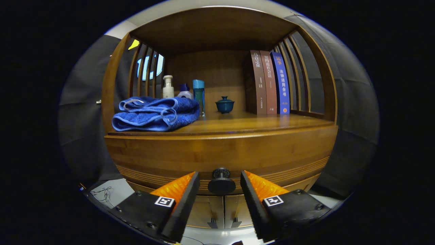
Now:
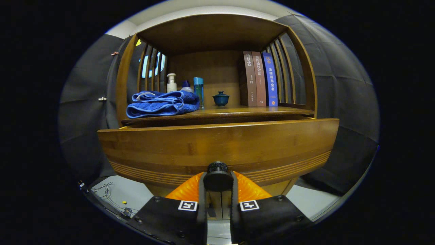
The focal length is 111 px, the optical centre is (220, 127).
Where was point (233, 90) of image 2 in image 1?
[239, 94]
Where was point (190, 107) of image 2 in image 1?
[187, 119]
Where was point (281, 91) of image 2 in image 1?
[294, 96]
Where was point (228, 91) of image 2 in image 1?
[232, 95]
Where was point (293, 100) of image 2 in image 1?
[308, 107]
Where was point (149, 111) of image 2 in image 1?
[135, 124]
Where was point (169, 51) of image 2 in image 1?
[166, 50]
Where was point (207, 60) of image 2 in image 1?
[209, 60]
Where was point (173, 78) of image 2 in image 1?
[169, 80]
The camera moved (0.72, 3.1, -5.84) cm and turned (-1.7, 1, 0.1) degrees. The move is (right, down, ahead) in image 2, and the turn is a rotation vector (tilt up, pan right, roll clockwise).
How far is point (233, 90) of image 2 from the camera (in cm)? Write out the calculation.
In image 1: (239, 94)
Lens distortion: too large to triangulate
Estimated depth ≈ 52.1 cm
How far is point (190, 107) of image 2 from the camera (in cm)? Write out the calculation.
In image 1: (187, 119)
Lens distortion: small
Corrected for the turn = (187, 119) rotated by (1.7, -1, -0.1) degrees = (185, 116)
Disparity in y = 116 - 107 = 9 px, too small to triangulate
Estimated depth ≈ 27.3 cm
